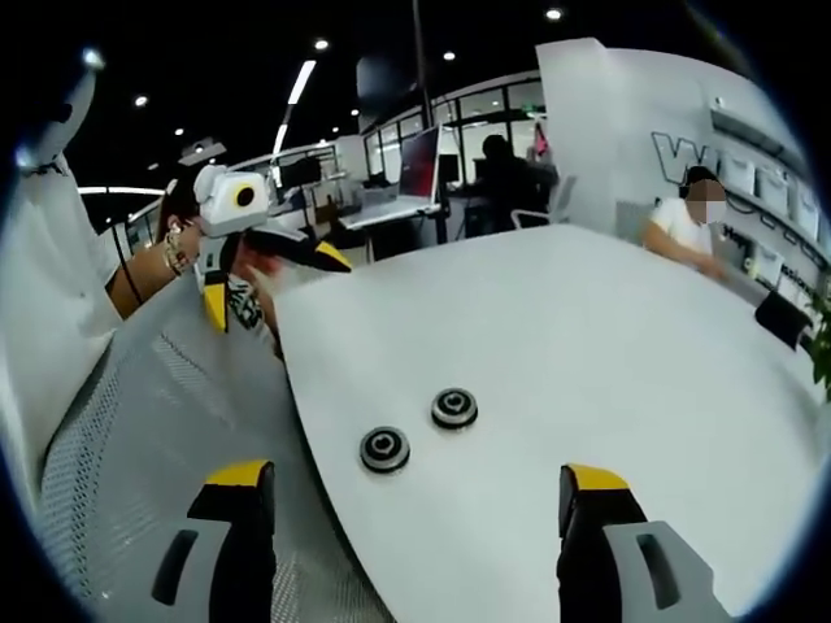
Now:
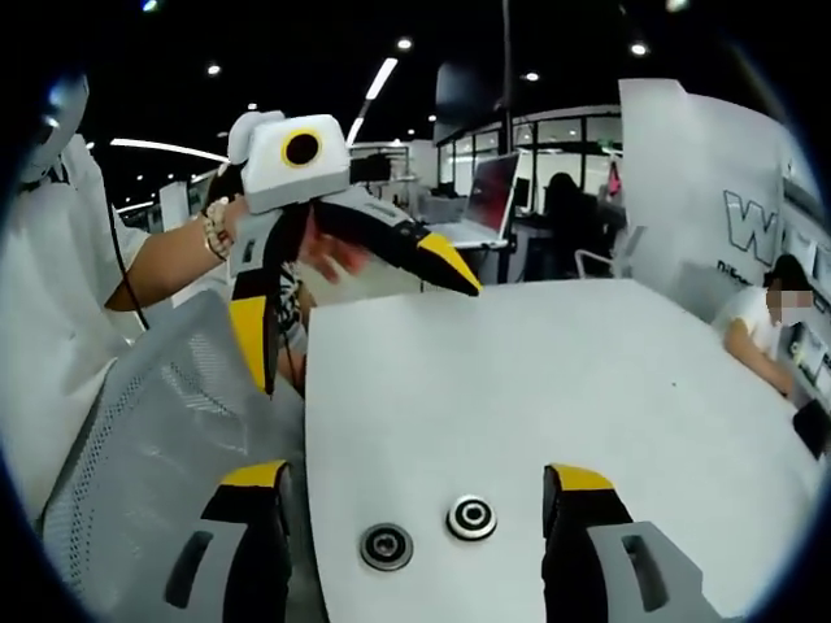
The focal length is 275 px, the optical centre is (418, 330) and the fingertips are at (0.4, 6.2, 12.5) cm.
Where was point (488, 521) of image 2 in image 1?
[469, 405]
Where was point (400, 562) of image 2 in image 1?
[398, 458]
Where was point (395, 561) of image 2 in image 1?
[393, 458]
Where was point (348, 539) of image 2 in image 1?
[349, 452]
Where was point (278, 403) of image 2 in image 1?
[258, 373]
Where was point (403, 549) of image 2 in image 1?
[399, 446]
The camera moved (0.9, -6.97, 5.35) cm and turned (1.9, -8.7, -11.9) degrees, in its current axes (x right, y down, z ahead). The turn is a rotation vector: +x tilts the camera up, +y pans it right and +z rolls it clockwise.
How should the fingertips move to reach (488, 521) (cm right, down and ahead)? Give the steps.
In image 1: (469, 405)
Lens distortion: too large to triangulate
Depth by eye: about 18.7 cm
Right of the camera: about 5.9 cm
Down from the camera: about 16.1 cm
Offset = (right, down, depth) - fingertips = (5.9, 16.1, 18.7) - (0.4, 6.2, 12.5) = (5.5, 9.9, 6.2) cm
Would the fingertips close on that exact spot? no
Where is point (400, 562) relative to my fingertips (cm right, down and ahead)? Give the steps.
In image 1: (398, 458)
Lens distortion: too large to triangulate
Depth by eye: about 15.5 cm
Right of the camera: about -1.4 cm
Down from the camera: about 17.8 cm
Offset = (right, down, depth) - fingertips = (-1.4, 17.8, 15.5) - (0.4, 6.2, 12.5) = (-1.8, 11.6, 3.0) cm
Would the fingertips close on that exact spot? no
